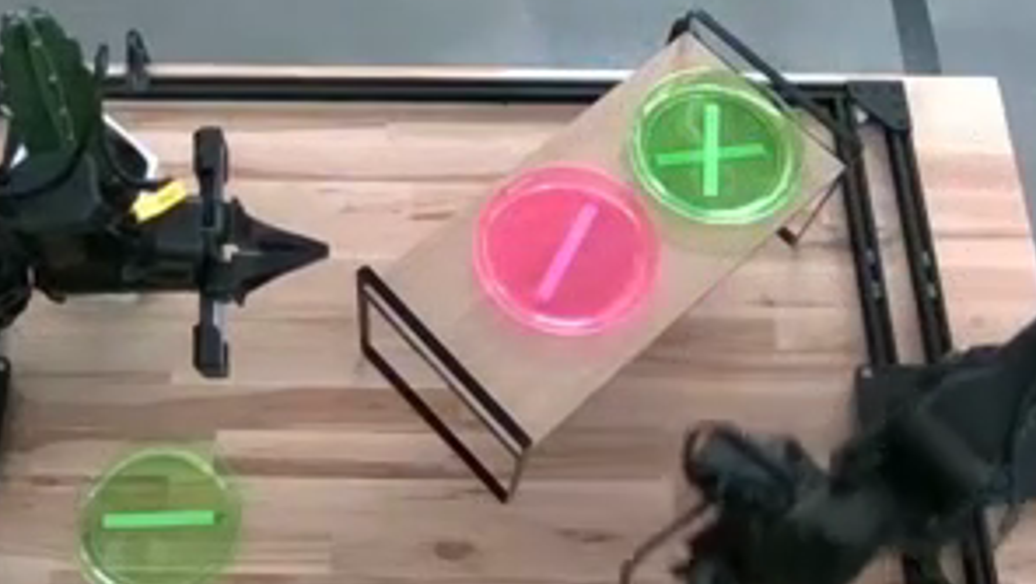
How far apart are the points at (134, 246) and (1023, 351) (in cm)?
58.9
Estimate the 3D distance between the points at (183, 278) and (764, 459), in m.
0.43
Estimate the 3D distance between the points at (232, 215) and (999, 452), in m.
0.52
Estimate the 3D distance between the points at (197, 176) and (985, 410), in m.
0.55
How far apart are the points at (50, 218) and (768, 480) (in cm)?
52.1
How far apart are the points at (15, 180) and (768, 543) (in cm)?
53.6
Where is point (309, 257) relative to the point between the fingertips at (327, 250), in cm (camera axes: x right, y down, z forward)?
-1.2, 0.5, -0.9
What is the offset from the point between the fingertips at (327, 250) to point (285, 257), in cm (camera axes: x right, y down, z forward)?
-3.0, 0.5, -1.3
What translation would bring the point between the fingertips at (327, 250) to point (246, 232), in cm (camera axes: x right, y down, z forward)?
-5.7, -1.3, -2.0
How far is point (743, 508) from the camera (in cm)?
76.7
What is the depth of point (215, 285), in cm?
80.7
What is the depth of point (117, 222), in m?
0.81
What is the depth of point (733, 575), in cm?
76.3
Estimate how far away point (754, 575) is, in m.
0.78
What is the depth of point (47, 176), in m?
0.74
